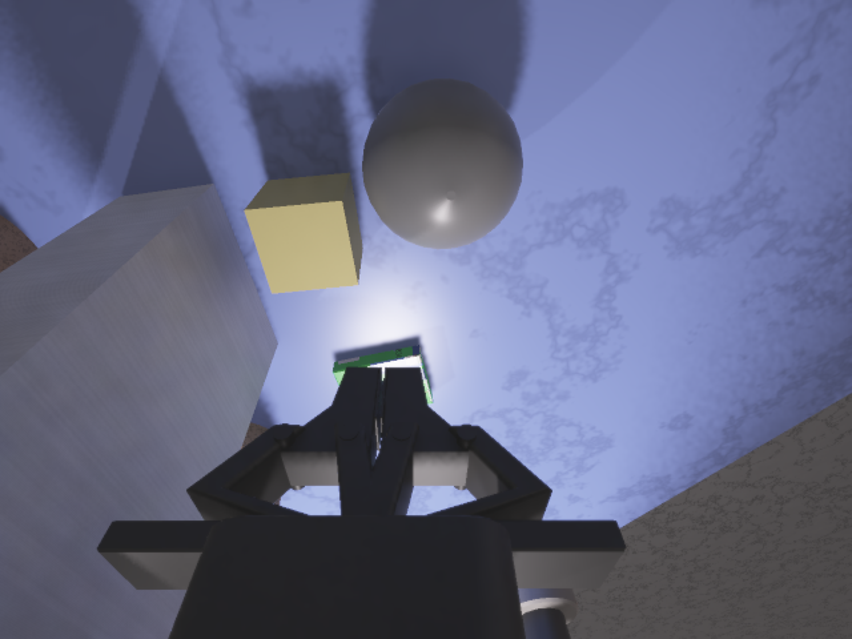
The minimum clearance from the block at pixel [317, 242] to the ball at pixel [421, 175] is 0.010 m.
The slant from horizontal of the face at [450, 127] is 38 deg.
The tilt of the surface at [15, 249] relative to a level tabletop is 83 deg.
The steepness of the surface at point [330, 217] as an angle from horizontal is 0 deg.
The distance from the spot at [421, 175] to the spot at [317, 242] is 0.061 m.
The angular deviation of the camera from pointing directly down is 35 deg.
